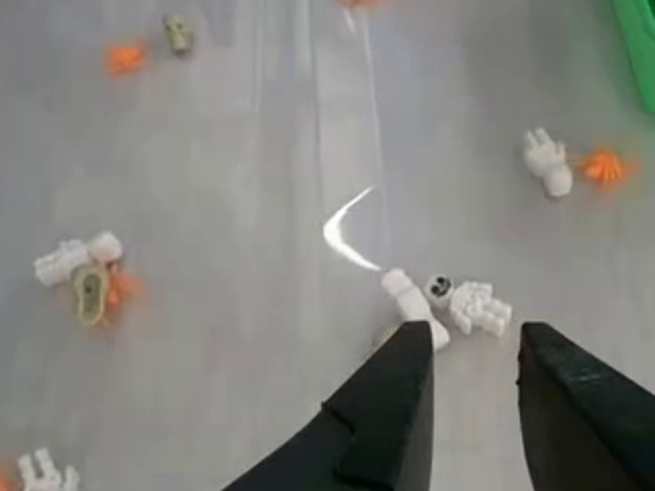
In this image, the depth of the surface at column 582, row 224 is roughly 269 millimeters.
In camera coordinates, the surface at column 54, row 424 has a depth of 265 millimeters.
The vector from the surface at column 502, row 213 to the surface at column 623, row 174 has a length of 57 millimeters.
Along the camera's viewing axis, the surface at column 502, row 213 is 280 millimeters out.
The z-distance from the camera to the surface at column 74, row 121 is 366 millimeters.
